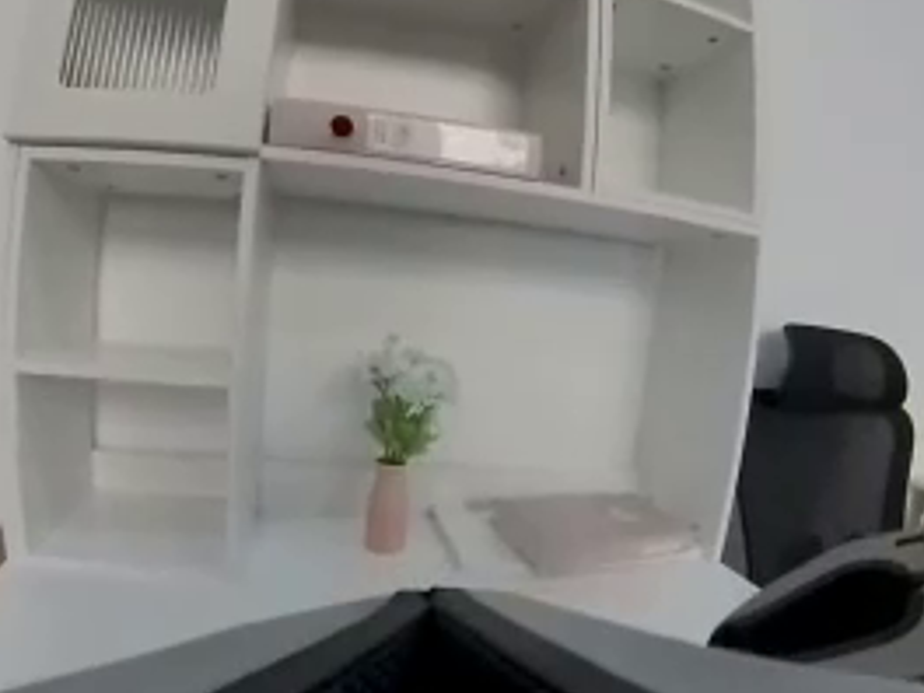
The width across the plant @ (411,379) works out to 0.12 meters.
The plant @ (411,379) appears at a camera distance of 0.70 meters.
